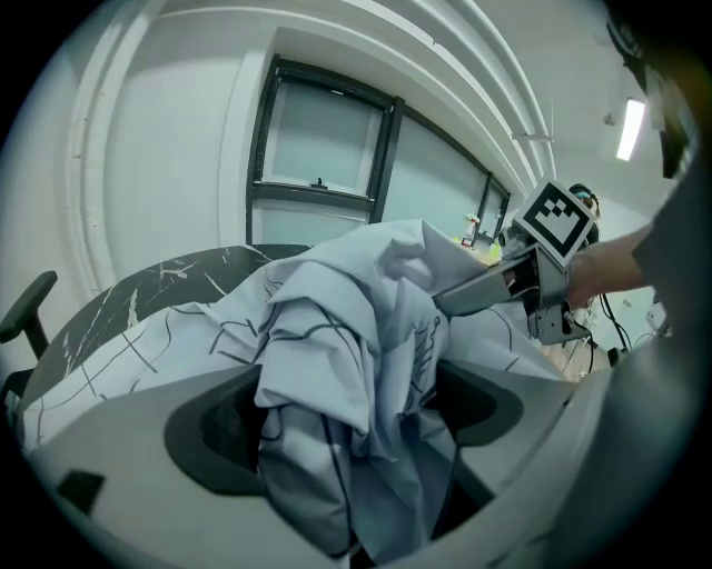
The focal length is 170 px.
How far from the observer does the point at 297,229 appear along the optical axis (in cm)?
111.8

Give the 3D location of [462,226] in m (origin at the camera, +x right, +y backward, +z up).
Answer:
(1.366, -1.861, 0.697)

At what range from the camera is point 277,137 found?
792 millimetres

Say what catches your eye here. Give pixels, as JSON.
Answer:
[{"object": "tablecloth", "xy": [344, 379]}]

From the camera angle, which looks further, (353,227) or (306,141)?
(353,227)

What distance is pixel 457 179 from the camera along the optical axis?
150.2 centimetres

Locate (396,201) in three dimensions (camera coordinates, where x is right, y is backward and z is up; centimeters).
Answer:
(35.8, -132.2, 67.3)

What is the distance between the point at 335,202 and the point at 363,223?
1.006ft

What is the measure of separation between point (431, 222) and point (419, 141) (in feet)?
2.576

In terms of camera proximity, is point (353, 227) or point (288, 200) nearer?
point (288, 200)

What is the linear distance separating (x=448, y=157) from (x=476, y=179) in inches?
25.91

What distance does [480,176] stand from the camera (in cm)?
163.4

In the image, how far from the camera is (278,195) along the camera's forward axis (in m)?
0.921

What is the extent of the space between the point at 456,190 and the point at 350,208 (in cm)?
131.1

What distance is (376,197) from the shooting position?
3.873 ft

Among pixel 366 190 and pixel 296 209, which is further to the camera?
pixel 366 190

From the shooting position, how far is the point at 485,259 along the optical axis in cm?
90.4

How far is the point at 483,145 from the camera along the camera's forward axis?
1099 millimetres
